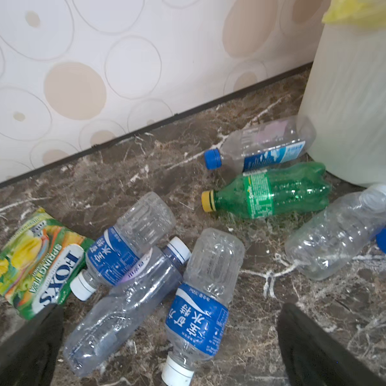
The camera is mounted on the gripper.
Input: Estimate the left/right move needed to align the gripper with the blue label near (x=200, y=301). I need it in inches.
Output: 1.4 inches right or so.
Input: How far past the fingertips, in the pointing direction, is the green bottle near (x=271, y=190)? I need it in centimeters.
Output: I'd say 18.7 centimeters.
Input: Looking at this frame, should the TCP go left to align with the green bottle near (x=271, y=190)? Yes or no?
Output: no
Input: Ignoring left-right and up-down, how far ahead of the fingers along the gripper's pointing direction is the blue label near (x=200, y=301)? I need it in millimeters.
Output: Estimated 97 millimeters.
